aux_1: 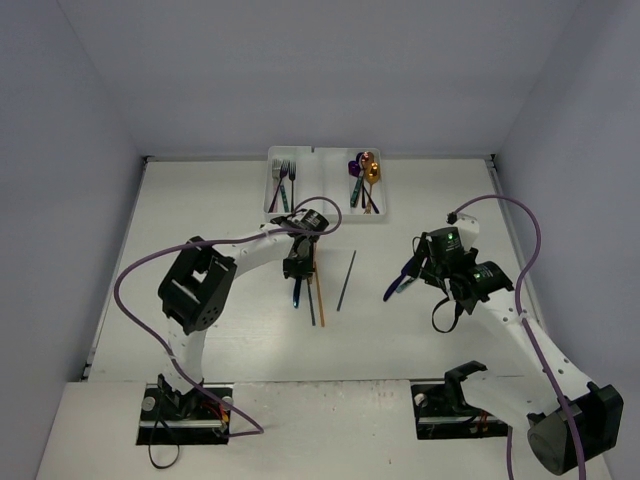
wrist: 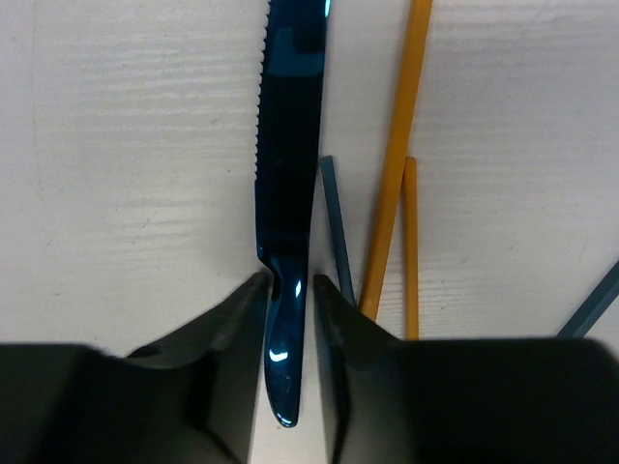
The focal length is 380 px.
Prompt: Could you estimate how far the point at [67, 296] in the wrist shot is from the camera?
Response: 15.3 cm from the camera.

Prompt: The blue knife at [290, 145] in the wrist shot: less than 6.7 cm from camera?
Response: nope

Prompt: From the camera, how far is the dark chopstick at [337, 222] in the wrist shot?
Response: It's about 13.4 cm away.

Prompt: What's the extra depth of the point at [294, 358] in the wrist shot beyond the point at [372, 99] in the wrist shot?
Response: It's 4.7 cm farther away.

